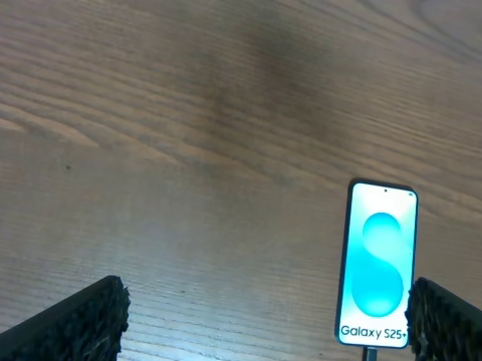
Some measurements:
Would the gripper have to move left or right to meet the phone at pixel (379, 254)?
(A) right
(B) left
A
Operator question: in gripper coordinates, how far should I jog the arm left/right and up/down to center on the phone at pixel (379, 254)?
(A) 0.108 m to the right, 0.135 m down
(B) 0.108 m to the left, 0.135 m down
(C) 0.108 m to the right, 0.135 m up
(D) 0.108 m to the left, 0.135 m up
A
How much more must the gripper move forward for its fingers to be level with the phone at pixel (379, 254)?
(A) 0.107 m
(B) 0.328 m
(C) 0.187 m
C
